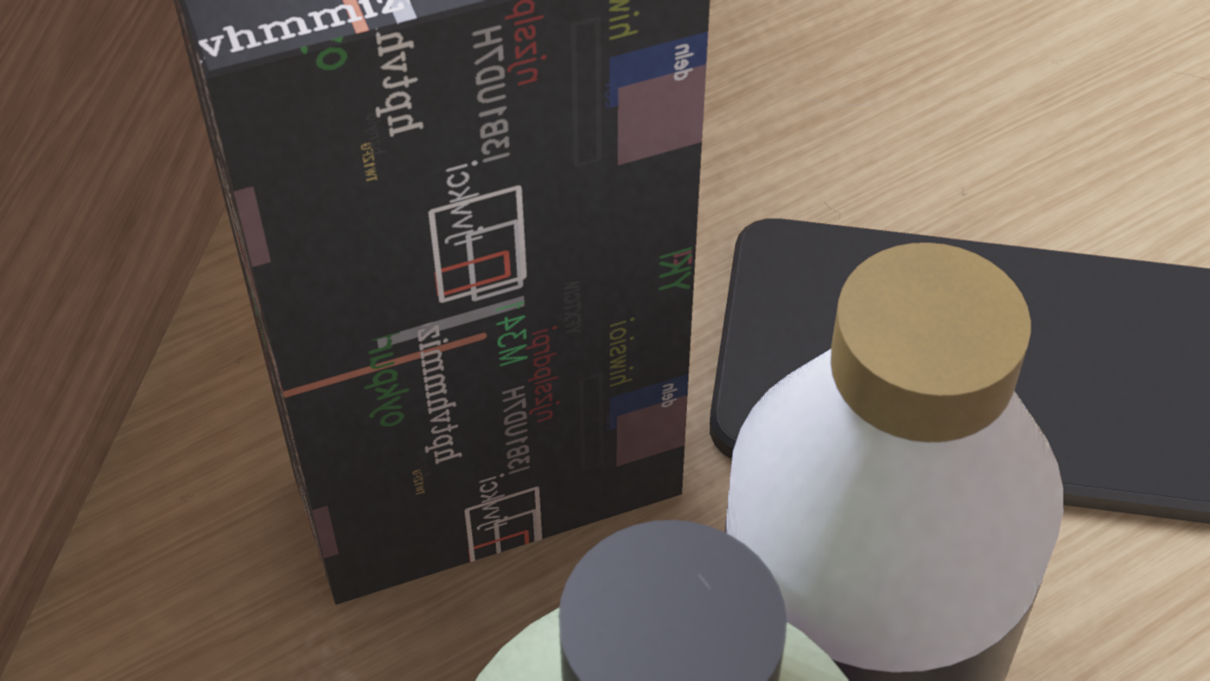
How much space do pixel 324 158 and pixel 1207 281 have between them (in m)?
0.263

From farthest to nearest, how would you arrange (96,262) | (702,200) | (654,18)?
(702,200) → (96,262) → (654,18)

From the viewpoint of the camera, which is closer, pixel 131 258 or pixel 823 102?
pixel 131 258

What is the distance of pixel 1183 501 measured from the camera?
1.465 feet

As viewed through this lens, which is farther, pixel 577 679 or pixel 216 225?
pixel 216 225

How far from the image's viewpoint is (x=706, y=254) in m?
0.503

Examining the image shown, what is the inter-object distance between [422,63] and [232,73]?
0.106 ft

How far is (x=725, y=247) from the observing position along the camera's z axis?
0.504 metres

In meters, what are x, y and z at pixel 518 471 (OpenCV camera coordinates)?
(-0.020, 0.030, 0.422)

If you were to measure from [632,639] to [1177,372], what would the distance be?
268 millimetres

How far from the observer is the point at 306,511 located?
0.446 m

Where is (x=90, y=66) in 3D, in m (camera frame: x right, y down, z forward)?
(-0.144, -0.077, 0.523)

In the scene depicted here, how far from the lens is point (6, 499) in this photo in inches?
17.25

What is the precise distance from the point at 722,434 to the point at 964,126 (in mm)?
133

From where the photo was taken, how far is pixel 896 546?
306 millimetres

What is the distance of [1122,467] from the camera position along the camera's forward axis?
0.452 meters

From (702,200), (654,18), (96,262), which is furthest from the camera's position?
(702,200)

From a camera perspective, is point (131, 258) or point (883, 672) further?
point (131, 258)

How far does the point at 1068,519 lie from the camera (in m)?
0.453

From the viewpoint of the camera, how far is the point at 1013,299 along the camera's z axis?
293 millimetres

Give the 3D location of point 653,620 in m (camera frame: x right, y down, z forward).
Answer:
(0.006, 0.037, 0.245)

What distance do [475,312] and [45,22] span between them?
0.228 metres
